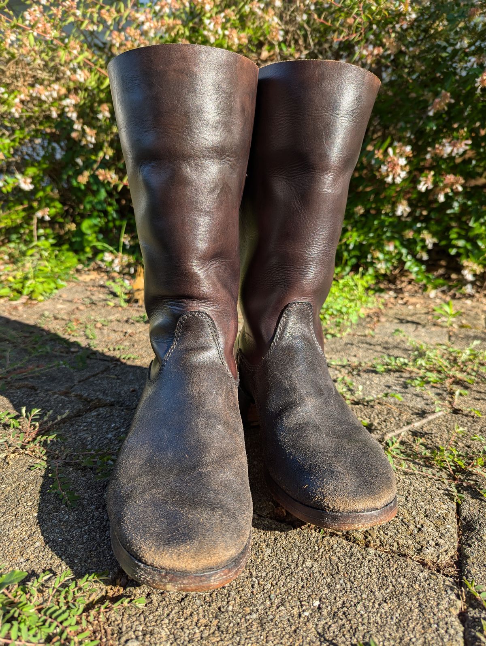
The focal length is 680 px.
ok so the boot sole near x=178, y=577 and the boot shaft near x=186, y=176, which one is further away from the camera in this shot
The boot shaft
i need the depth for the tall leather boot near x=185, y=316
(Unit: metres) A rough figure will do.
0.60 m
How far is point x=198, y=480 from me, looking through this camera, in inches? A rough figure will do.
20 in
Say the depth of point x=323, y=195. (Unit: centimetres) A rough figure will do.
63 cm
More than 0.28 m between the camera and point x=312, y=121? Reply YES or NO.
YES
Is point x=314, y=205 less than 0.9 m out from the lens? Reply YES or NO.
YES
